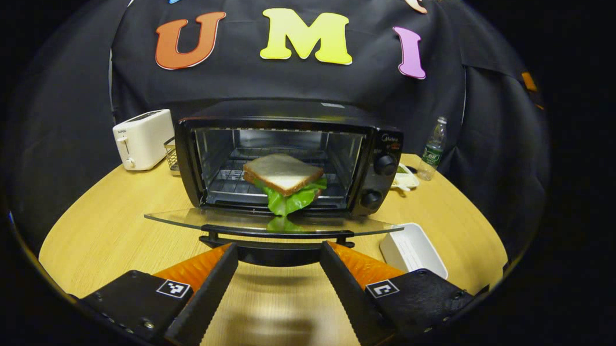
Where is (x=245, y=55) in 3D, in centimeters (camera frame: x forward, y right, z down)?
(46.7, -19.1, -44.3)

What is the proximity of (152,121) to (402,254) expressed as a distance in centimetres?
62.1

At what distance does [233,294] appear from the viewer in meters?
0.17

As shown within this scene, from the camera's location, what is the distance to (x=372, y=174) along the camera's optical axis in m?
0.26

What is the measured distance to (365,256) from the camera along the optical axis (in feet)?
0.38

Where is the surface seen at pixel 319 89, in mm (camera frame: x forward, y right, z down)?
(566, 48, -316)

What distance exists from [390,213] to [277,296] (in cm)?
26.8

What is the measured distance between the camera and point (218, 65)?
1.519ft

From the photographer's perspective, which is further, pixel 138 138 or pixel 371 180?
pixel 138 138

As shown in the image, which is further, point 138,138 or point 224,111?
point 138,138

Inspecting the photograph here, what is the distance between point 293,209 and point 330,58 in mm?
578

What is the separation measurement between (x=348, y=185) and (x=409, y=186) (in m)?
0.23

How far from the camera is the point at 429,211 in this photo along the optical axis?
1.146 feet

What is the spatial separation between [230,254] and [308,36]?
698 millimetres

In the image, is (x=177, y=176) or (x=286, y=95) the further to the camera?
(x=286, y=95)

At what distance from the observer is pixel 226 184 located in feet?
0.99

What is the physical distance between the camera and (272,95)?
21.61 inches

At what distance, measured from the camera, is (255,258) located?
0.13 m

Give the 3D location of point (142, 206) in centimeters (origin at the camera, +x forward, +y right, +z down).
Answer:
(25.2, -32.5, 8.2)

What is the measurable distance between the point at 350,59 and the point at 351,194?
21.72 inches

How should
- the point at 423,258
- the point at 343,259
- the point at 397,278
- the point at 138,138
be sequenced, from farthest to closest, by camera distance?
the point at 138,138 > the point at 423,258 > the point at 343,259 > the point at 397,278

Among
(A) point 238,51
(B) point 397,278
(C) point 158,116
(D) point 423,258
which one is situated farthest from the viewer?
(A) point 238,51

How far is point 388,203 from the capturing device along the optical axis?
369mm
